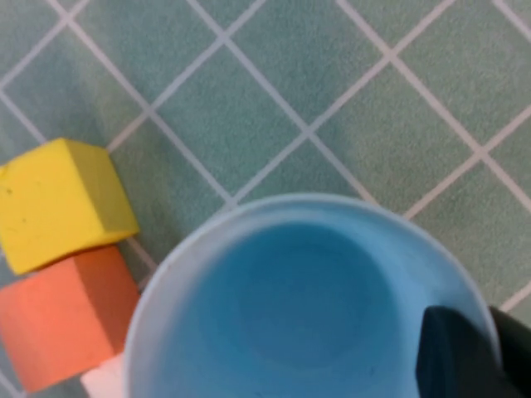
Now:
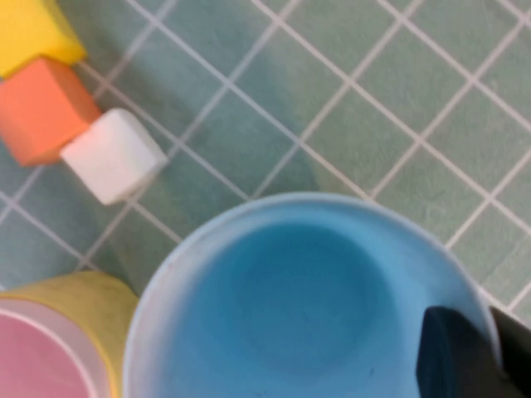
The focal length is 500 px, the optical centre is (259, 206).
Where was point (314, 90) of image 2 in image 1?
hidden
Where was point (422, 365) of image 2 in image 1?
on the gripper
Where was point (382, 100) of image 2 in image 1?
hidden
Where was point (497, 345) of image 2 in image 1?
on the gripper
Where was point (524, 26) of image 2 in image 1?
out of view
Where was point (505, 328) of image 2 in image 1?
on the gripper
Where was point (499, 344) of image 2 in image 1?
on the gripper
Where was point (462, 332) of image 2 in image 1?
on the gripper
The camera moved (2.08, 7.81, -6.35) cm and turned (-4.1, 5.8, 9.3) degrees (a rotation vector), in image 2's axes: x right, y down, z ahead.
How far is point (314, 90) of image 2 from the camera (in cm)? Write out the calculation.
Match in image 1: hidden, so can't triangulate
Depth ≈ 26.0 cm
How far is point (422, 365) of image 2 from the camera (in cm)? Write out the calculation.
Match in image 1: it moves with the camera, so can't triangulate
Depth ≈ 11.4 cm
